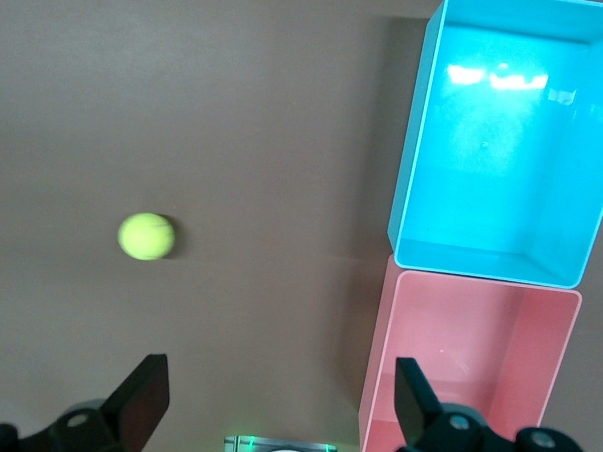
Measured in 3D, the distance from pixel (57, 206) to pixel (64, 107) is 0.144 meters.
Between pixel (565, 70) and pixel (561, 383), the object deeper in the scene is pixel (561, 383).
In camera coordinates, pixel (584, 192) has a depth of 0.476 meters.
